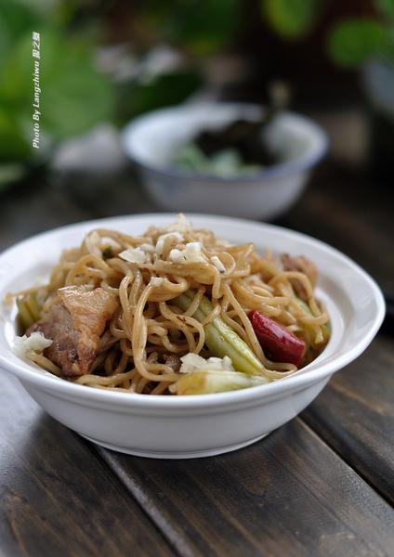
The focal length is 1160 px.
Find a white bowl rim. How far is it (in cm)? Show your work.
Pixel: (230, 180)
Edges: (121, 141), (327, 150)
Apparent size = sqrt((327 - 121)**2 + (150 - 141)**2) = 206 px
Physical size ~ 14.2 cm
Distance = focal length * physical size / apparent size = 1160 * 14.2 / 206 = 80.0 cm
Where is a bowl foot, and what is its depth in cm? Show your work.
Pixel: (175, 454)
Edges: (82, 435), (268, 433)
Apparent size = sqrt((268 - 82)**2 + (435 - 433)**2) = 186 px
Physical size ~ 8.6 cm
Distance = focal length * physical size / apparent size = 1160 * 8.6 / 186 = 53.6 cm
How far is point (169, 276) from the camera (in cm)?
55.3
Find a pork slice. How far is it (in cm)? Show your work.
Pixel: (76, 328)
Edges: (59, 366), (97, 288)
Apparent size = sqrt((97 - 59)**2 + (366 - 288)**2) = 87 px
Physical size ~ 4.0 cm
Distance = focal length * physical size / apparent size = 1160 * 4.0 / 87 = 53.3 cm
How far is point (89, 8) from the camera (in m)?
1.05
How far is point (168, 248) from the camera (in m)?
0.56
